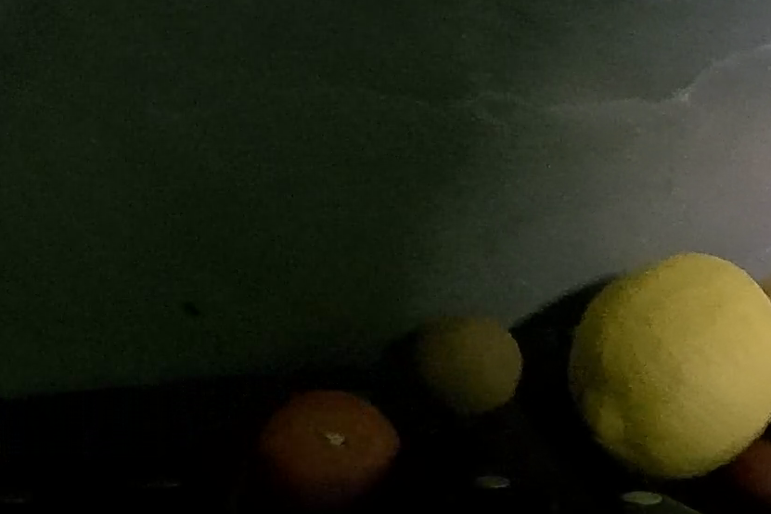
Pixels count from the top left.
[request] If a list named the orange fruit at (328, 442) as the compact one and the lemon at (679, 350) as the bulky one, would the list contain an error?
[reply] no
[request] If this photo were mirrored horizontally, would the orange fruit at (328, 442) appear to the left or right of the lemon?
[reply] right
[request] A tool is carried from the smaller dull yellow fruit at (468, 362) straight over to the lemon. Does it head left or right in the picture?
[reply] right
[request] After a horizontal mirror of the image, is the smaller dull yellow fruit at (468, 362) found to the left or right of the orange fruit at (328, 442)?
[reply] left
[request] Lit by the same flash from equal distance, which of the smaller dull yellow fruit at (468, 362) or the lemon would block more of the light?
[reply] the lemon
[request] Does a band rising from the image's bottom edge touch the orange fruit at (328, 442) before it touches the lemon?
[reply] yes
